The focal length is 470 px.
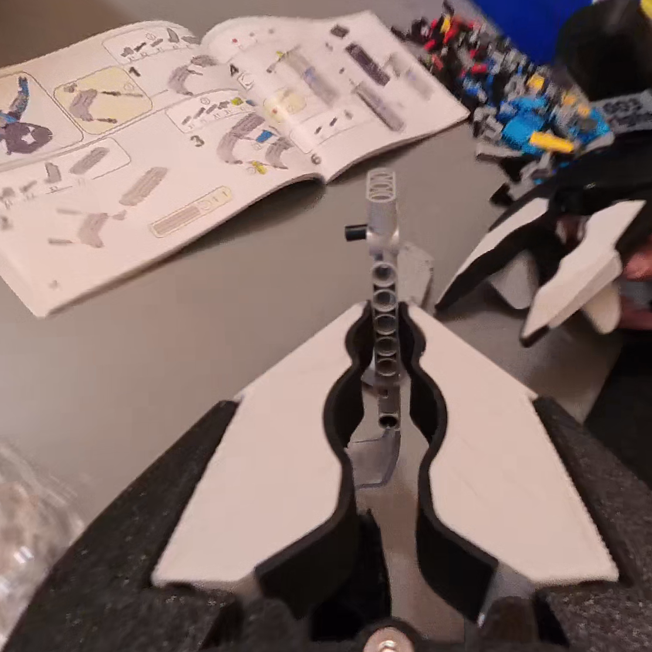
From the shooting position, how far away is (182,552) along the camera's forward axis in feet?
0.225

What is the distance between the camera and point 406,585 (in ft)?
0.703

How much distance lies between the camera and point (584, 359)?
1.064 ft

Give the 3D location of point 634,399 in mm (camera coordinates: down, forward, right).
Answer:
(52, 297, 218)

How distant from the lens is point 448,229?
0.342 metres

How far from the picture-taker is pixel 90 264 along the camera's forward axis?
24.2cm

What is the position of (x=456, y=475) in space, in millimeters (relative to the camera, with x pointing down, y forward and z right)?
(25, 74, 23)

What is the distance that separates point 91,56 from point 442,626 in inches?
13.71

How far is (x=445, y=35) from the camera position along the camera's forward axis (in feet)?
1.531

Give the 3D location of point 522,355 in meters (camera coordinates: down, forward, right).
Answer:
(0.021, 0.307, 0.139)

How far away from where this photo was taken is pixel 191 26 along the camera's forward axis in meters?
0.351

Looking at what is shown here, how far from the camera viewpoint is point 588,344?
13.11 inches

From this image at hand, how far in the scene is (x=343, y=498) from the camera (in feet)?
0.239

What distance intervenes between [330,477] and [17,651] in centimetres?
4.3
